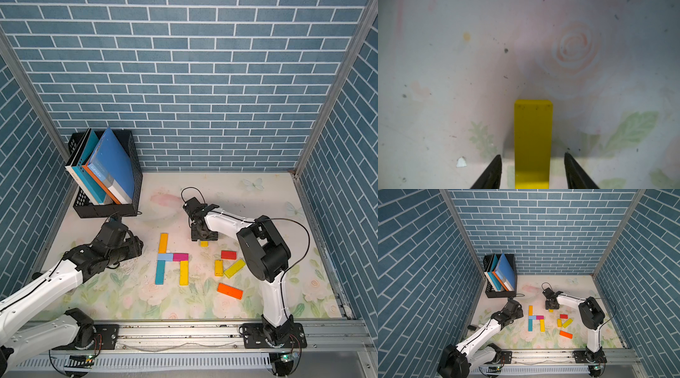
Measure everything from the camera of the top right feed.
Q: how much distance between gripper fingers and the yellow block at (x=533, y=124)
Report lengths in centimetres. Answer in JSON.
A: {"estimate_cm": 3.3}
